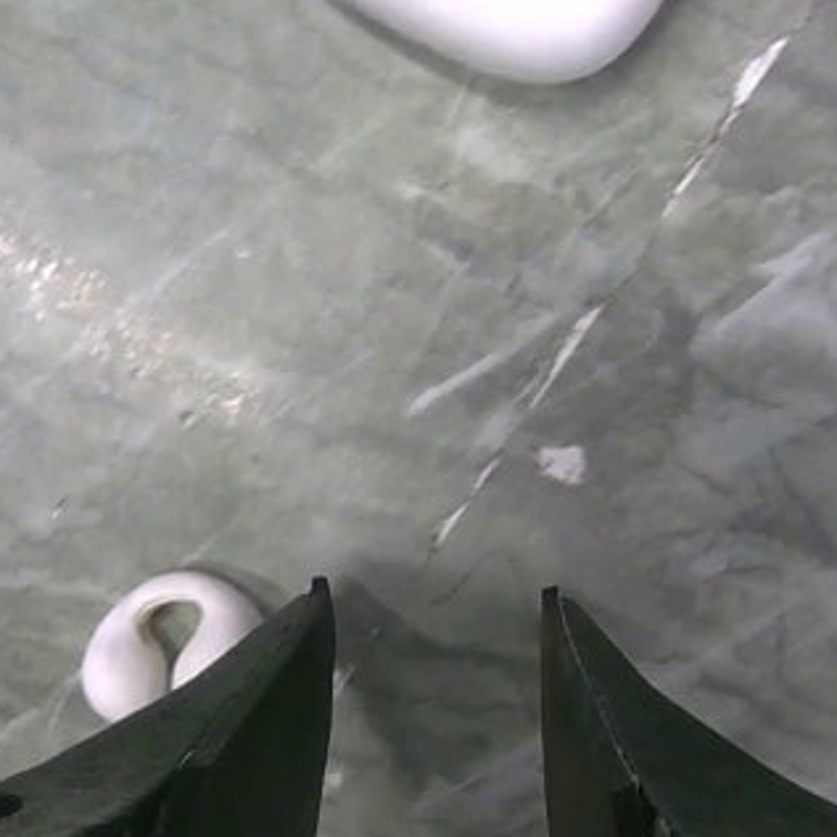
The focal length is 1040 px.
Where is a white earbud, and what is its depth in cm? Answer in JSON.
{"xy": [122, 671], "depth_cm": 15.1}
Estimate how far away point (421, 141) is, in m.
0.14
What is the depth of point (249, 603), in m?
0.15
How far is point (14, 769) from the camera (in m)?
0.17
